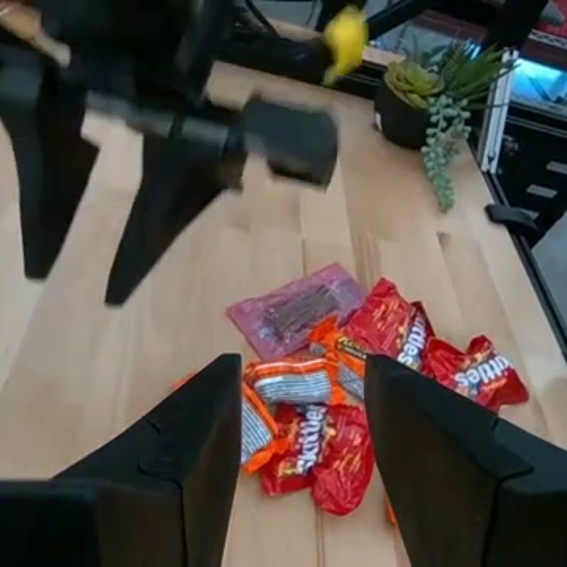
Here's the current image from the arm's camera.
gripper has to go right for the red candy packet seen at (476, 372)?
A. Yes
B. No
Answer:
A. Yes
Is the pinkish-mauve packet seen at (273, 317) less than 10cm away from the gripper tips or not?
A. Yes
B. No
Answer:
B. No
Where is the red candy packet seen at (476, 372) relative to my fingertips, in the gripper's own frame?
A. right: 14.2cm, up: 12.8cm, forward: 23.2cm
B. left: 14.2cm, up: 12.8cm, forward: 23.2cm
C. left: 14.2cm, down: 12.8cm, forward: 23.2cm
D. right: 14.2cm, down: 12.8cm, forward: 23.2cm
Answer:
D. right: 14.2cm, down: 12.8cm, forward: 23.2cm
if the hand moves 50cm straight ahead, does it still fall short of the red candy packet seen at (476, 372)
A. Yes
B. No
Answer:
B. No
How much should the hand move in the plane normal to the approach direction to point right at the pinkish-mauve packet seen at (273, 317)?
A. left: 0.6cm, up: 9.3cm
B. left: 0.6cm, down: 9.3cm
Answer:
B. left: 0.6cm, down: 9.3cm
